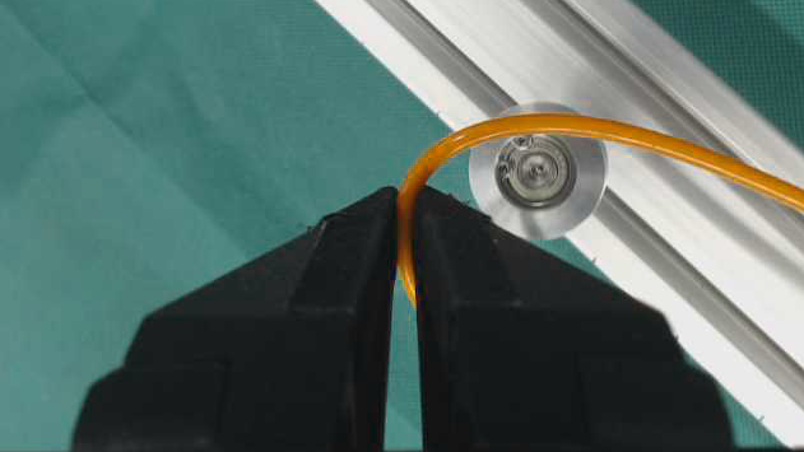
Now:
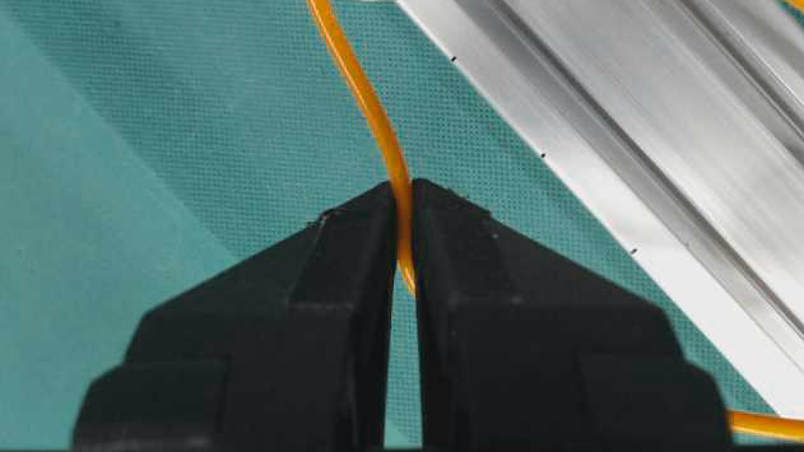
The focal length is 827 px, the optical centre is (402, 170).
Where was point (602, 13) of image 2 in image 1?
[719, 218]
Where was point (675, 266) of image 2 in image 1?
[803, 429]
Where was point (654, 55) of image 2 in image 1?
[767, 251]
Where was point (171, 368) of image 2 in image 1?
on the gripper
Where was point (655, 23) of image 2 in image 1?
[766, 225]
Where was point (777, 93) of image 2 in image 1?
out of view
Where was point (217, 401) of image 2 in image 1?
on the gripper
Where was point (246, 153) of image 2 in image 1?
[413, 328]
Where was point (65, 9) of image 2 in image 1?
[259, 215]
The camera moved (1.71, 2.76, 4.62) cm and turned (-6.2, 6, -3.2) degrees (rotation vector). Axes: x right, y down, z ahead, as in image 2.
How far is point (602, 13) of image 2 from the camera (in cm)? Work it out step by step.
Match in image 1: (719, 218)
Lens distortion: small
Without the rotation = (719, 218) rotated by (6.2, -6, 3.2) degrees = (622, 143)
Disparity in y = 143 - 13 = 130 px
Pixels from centre = 143 - 170 = -27 px
Depth = (focal length × move down - pixels from centre × move ahead) / disparity = (827 × 2.76 - (-27) × 4.62) / 130 = (2282.52 - (-124.74)) / 130 = 2407.26 / 130 = 18.5 cm
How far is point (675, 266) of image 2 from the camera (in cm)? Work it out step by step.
Match in image 1: (803, 429)
Lens distortion: small
Without the rotation = (803, 429) rotated by (6.2, -6, 3.2) degrees = (680, 343)
Disparity in y = 343 - 266 = 77 px
Pixels from centre = 343 - 170 = 173 px
Depth = (focal length × move down - pixels from centre × move ahead) / disparity = (827 × 2.76 - 173 × 4.62) / 77 = (2282.52 - 799.26) / 77 = 1483.26 / 77 = 19.3 cm
